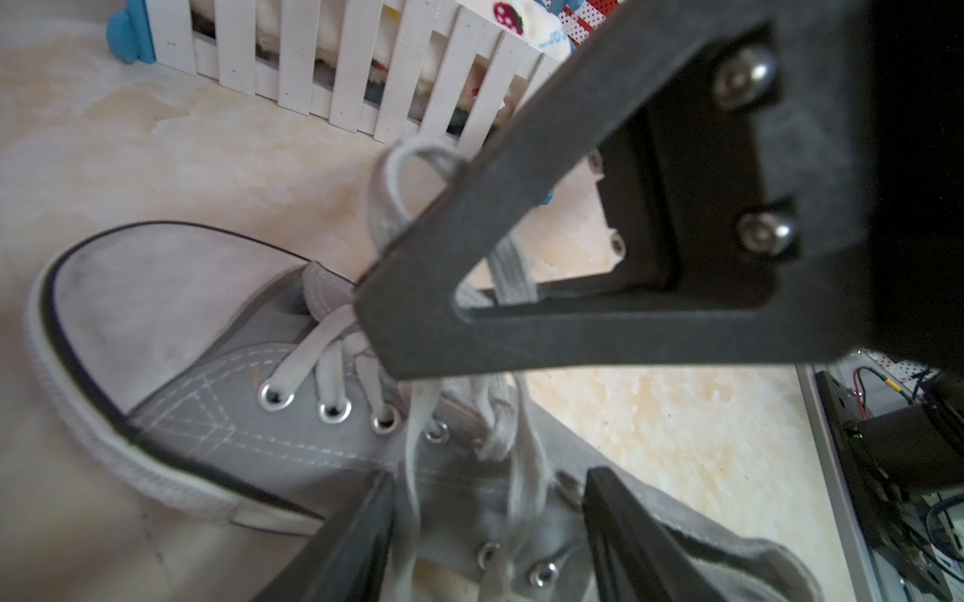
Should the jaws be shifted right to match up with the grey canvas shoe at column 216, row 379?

nope

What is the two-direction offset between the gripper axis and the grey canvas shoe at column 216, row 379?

7.4 cm to the left; 2.7 cm up

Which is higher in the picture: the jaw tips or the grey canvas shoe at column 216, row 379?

the grey canvas shoe at column 216, row 379

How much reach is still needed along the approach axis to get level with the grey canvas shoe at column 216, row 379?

1.1 cm

